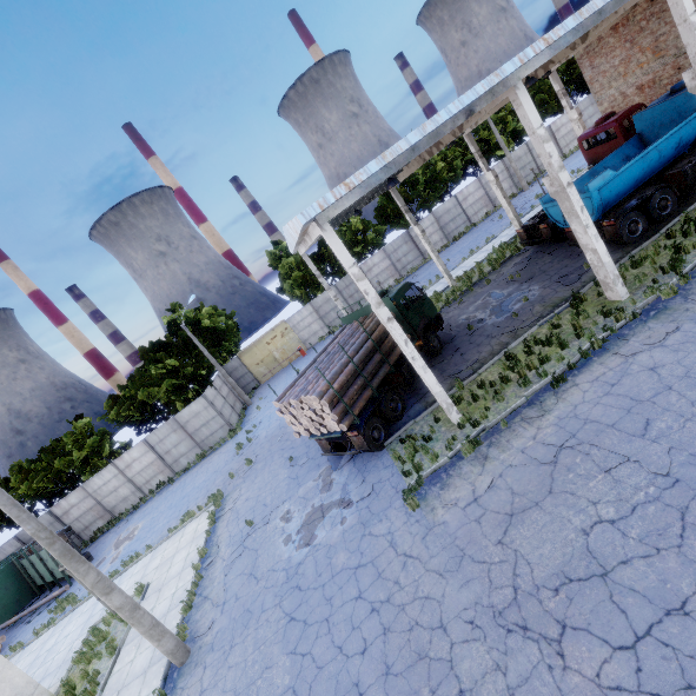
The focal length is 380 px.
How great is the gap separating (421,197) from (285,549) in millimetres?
37545

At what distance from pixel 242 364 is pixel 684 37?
115 feet

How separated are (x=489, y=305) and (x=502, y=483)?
11.6 meters

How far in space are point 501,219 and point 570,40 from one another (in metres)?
23.8

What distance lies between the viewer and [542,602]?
22.5 ft

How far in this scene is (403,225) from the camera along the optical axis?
130 ft

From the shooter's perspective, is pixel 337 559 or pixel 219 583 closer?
pixel 337 559

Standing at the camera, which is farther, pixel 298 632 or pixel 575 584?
pixel 298 632

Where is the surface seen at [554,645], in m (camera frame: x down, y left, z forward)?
(4.83, -3.35, 6.25)

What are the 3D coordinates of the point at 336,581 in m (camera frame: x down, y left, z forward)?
(6.24, 0.31, 10.33)

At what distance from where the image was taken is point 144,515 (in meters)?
26.0

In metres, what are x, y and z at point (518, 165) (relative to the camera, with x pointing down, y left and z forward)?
(-18.71, -17.48, 37.78)

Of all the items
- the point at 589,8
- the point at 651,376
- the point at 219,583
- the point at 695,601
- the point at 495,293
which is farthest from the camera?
the point at 495,293

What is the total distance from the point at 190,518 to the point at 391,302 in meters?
15.3

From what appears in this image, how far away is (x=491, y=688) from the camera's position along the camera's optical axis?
6318 millimetres

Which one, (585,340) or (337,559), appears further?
(585,340)

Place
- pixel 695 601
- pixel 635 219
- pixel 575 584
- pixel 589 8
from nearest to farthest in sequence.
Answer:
1. pixel 695 601
2. pixel 575 584
3. pixel 589 8
4. pixel 635 219

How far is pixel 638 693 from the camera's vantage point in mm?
5249

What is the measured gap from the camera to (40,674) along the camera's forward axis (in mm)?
16428

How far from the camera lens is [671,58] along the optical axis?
18.6 meters

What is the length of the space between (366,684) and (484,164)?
26.2 meters

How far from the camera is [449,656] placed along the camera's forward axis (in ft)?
23.3

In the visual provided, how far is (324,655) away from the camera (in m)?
8.74
